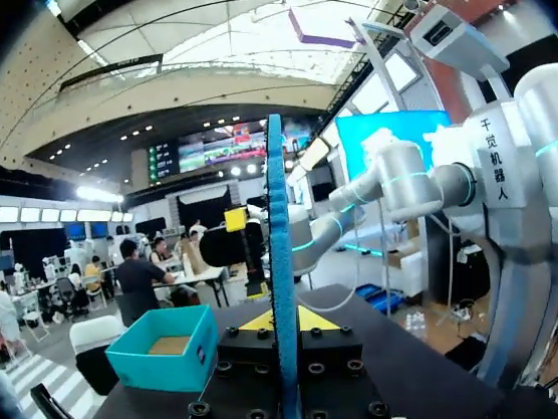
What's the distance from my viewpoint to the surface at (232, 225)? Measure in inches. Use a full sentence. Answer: The range from the camera to the surface at (232, 225) is 9.9 inches.
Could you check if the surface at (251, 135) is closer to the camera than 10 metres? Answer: Yes
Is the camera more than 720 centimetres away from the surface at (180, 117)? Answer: No
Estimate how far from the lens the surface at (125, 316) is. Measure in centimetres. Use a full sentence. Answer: The camera sees the surface at (125, 316) at a depth of 135.0 centimetres.
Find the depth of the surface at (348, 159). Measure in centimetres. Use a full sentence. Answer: The distance from the camera to the surface at (348, 159) is 142.8 centimetres.
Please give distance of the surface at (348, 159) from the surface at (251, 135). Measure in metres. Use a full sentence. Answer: From the surface at (348, 159) to the surface at (251, 135) it is 5.631 metres.
